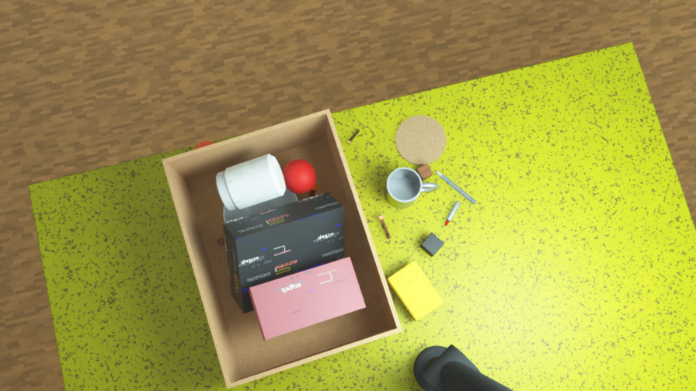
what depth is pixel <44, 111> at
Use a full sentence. From where the picture was taken, pixel <44, 111> is about 2.43 m away.
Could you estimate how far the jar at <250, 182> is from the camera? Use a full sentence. The jar at <250, 182> has a depth from the camera of 1.28 m.
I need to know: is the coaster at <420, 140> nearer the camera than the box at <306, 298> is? no
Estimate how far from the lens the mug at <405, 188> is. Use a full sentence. The camera is separated from the mug at <405, 188> by 1.45 m.
